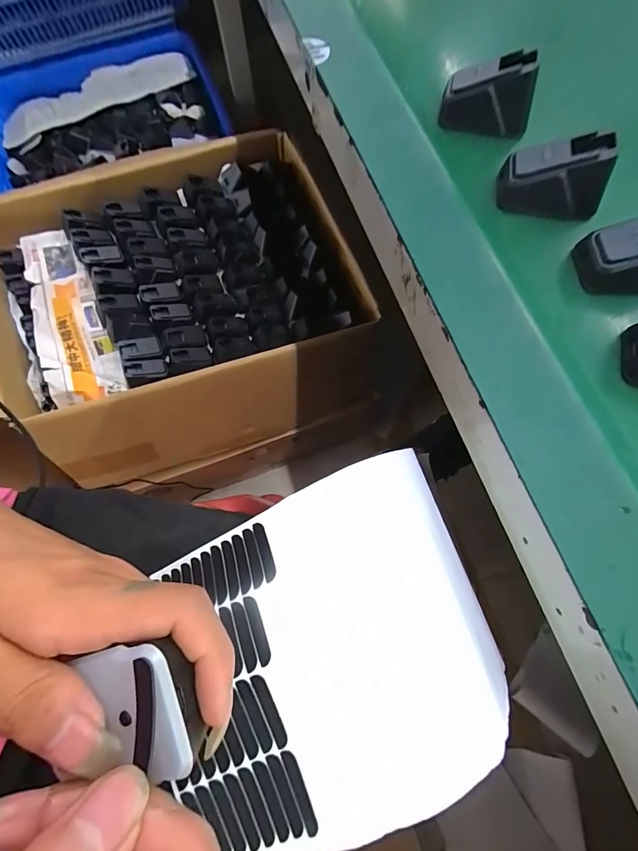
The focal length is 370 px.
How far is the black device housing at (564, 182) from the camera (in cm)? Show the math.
Edges: (496, 177), (610, 177)
Real size ≈ 7.9 cm
Apparent size = 610 − 496 = 114 px
Distance = focal length × real size ÷ apparent size = 370 × 7.9 ÷ 114 = 25.6 cm
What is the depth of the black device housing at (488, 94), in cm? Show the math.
Edges: (443, 94), (534, 94)
Real size ≈ 6.9 cm
Apparent size = 534 − 443 = 91 px
Distance = focal length × real size ÷ apparent size = 370 × 6.9 ÷ 91 = 28.1 cm
